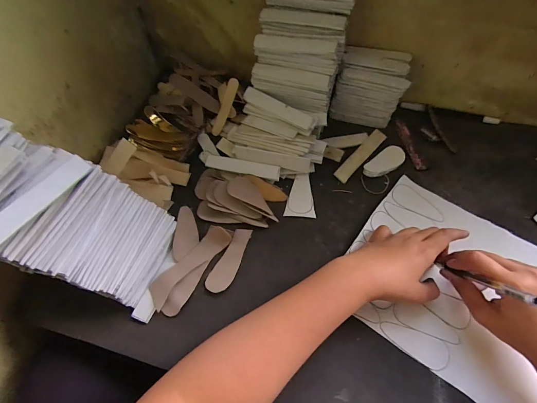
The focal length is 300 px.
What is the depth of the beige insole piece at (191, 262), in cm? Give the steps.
Edges: (152, 301), (227, 230)
True span ~ 12.7 cm
Span in the image = sqrt((227 - 152)**2 + (301 - 230)**2) = 103 px
Distance = focal length * true span / span in the image = 300 * 12.7 / 103 = 37.0 cm
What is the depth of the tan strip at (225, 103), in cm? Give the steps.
Edges: (232, 77), (213, 135)
True span ~ 9.3 cm
Span in the image = sqrt((232 - 213)**2 + (135 - 77)**2) = 61 px
Distance = focal length * true span / span in the image = 300 * 9.3 / 61 = 45.7 cm
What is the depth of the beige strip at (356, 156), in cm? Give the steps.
Edges: (381, 132), (338, 179)
True span ~ 9.6 cm
Span in the image = sqrt((381 - 338)**2 + (179 - 132)**2) = 64 px
Distance = focal length * true span / span in the image = 300 * 9.6 / 64 = 45.0 cm
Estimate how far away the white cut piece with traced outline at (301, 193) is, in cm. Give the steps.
Edges: (299, 174), (299, 217)
True span ~ 5.9 cm
Span in the image = 217 - 174 = 43 px
Distance = focal length * true span / span in the image = 300 * 5.9 / 43 = 41.2 cm
